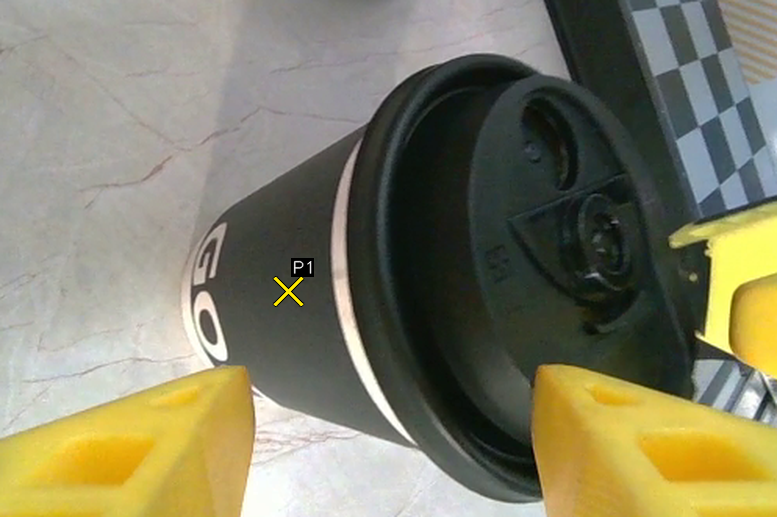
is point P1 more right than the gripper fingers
No.
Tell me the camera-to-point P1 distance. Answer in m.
0.13 metres.
